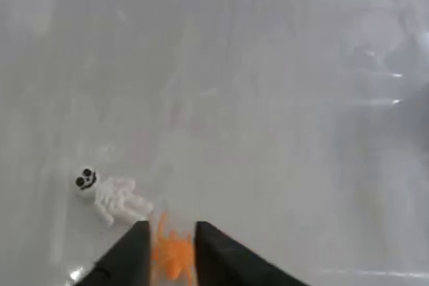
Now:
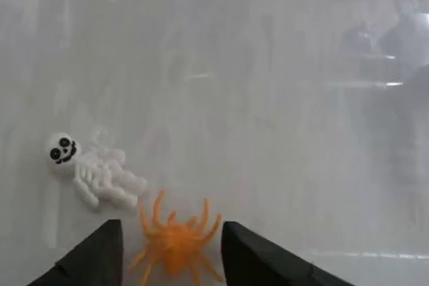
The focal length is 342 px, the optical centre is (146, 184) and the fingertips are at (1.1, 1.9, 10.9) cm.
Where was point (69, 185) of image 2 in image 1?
[90, 208]
